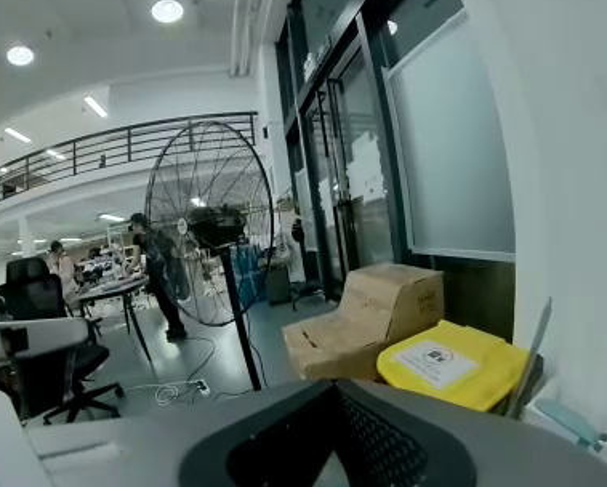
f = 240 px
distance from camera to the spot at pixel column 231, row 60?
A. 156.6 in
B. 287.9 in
A
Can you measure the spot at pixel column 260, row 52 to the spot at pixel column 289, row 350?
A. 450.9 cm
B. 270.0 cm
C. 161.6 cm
A
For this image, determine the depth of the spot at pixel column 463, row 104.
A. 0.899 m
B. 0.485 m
A
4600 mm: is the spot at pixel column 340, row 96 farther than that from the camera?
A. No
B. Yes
A
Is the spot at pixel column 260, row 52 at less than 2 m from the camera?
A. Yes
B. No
B
